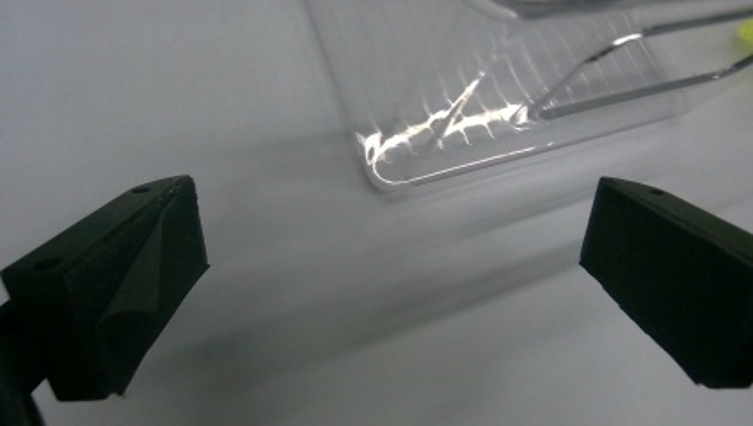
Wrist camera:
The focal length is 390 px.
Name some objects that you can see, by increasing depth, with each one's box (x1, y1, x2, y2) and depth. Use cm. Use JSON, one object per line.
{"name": "clear plastic tray", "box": [307, 0, 753, 190], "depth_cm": 14.5}
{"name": "metal tongs", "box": [517, 9, 753, 121], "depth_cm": 15.4}

